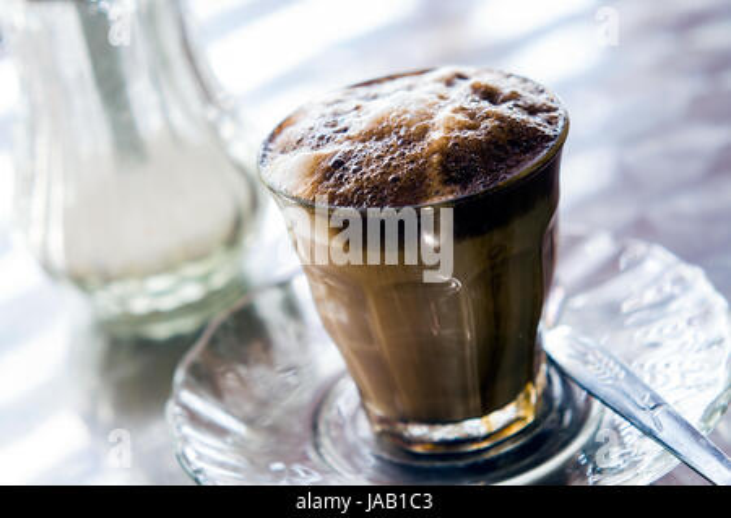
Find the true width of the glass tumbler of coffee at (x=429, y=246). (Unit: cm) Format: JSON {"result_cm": 6.3}
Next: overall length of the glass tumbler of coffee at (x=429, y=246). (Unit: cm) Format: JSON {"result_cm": 9.5}
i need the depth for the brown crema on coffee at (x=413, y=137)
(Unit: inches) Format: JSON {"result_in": 14.2}
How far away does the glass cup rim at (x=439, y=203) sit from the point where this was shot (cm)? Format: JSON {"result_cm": 34.1}
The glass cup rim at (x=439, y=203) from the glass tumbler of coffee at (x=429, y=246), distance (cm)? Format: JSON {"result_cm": 1.5}
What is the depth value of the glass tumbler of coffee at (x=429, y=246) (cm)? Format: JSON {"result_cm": 35.3}
